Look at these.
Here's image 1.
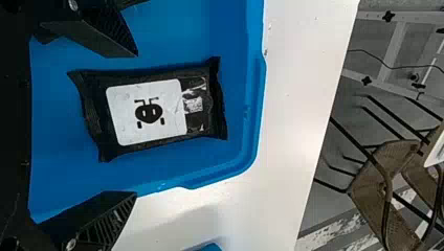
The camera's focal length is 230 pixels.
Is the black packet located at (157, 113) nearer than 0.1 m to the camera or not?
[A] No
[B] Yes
[A] No
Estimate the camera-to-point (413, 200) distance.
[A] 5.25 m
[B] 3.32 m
[B] 3.32 m
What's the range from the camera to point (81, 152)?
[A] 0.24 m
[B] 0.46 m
[A] 0.24 m
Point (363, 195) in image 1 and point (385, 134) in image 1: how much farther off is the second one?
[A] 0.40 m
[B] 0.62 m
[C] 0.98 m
[B] 0.62 m
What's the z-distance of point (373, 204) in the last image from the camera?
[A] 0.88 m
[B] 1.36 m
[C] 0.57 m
[B] 1.36 m
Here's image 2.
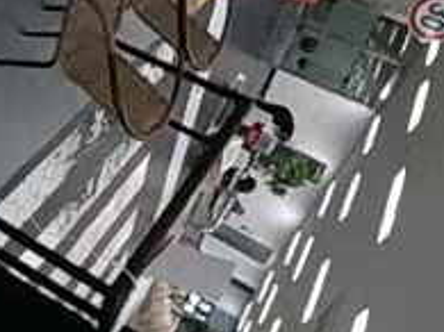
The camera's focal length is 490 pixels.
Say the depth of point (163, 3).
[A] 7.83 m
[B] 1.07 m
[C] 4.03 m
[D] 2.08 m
[D] 2.08 m
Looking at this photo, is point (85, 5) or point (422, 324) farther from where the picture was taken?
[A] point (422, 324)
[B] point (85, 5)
[A] point (422, 324)
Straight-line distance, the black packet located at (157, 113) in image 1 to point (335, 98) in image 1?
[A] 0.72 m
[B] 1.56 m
[B] 1.56 m
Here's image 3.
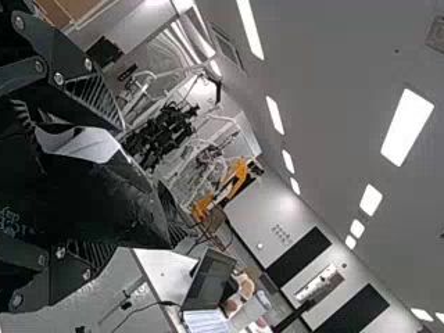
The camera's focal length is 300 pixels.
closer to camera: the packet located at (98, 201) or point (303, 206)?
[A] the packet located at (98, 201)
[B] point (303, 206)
[A] the packet located at (98, 201)
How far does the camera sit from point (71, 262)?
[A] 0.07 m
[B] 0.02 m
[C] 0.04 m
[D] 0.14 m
[D] 0.14 m
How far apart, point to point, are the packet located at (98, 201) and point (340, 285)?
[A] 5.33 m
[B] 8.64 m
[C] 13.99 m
[B] 8.64 m
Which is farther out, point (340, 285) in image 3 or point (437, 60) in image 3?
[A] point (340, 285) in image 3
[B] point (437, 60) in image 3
[A] point (340, 285) in image 3
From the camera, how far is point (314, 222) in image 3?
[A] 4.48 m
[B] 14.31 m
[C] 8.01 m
[C] 8.01 m
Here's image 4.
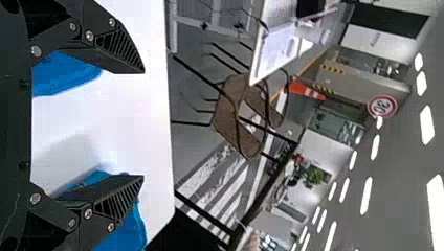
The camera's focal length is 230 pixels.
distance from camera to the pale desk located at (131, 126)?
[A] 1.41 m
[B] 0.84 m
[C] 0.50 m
[C] 0.50 m
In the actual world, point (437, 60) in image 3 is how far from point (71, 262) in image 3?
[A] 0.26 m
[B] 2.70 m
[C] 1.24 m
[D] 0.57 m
[B] 2.70 m
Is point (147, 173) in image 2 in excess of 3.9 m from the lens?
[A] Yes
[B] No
[A] Yes
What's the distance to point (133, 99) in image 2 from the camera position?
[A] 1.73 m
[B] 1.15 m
[A] 1.73 m
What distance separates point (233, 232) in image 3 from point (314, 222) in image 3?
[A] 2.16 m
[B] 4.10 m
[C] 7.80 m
[A] 2.16 m
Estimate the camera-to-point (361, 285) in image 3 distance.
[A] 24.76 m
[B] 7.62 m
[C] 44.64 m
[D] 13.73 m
[B] 7.62 m
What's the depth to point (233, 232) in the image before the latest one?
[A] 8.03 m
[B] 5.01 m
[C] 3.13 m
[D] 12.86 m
[A] 8.03 m
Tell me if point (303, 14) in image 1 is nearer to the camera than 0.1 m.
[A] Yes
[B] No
[B] No
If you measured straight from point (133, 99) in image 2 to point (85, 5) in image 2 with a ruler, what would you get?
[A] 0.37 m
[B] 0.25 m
[A] 0.37 m
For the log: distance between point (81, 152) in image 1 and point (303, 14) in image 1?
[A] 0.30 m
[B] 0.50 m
[A] 0.30 m
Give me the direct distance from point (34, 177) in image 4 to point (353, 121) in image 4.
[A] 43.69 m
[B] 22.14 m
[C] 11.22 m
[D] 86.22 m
[C] 11.22 m
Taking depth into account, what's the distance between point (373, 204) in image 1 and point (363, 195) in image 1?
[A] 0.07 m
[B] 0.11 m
[A] 0.07 m
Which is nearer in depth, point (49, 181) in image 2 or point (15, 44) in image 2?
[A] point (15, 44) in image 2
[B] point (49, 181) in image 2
[A] point (15, 44) in image 2
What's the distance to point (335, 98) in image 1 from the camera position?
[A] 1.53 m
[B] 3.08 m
[A] 1.53 m
